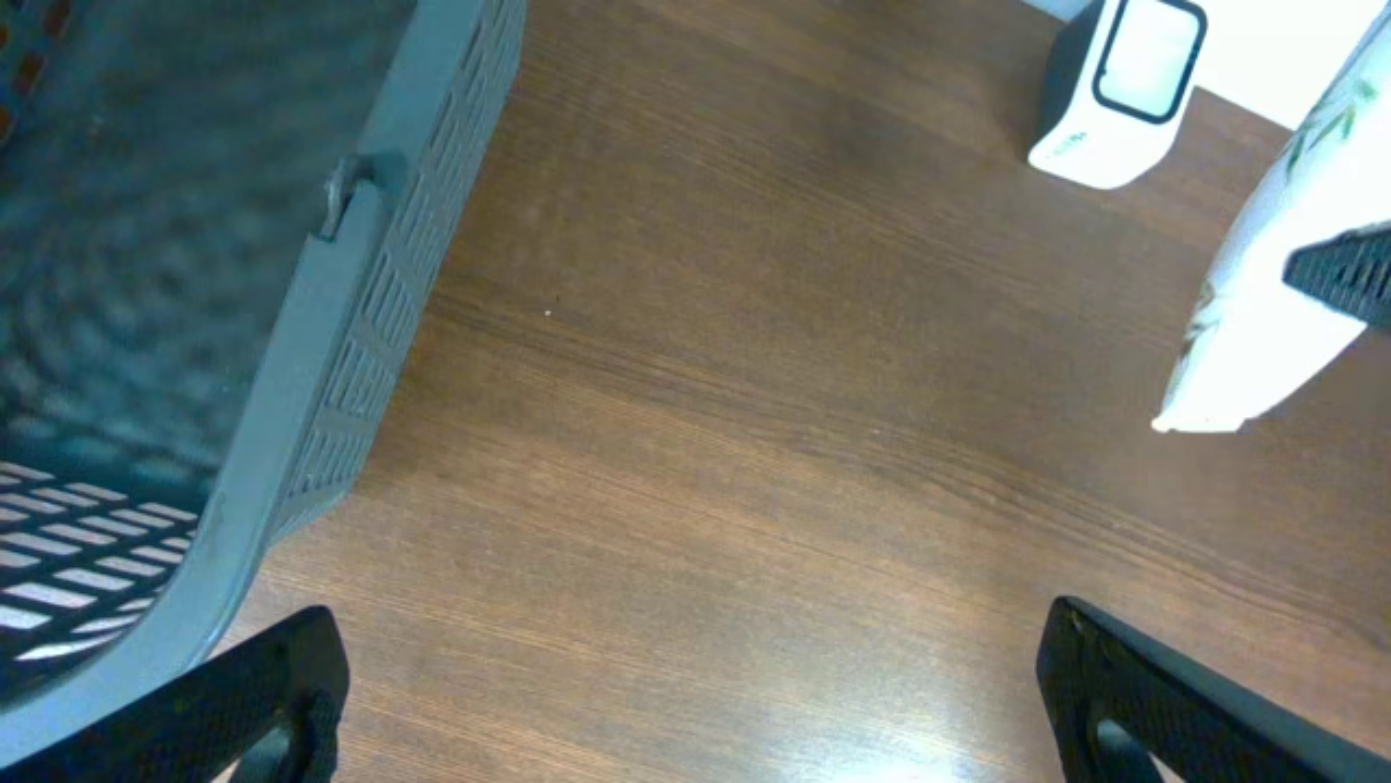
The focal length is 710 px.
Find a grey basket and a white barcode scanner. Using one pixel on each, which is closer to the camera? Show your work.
Grey basket: pixel (214, 290), depth ≈ 43.0 cm
White barcode scanner: pixel (1122, 61), depth ≈ 51.2 cm
Comparison: 43.0 < 51.2
Answer: grey basket
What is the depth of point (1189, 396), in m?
0.331
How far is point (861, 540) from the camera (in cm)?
50.3
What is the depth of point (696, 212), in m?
0.509
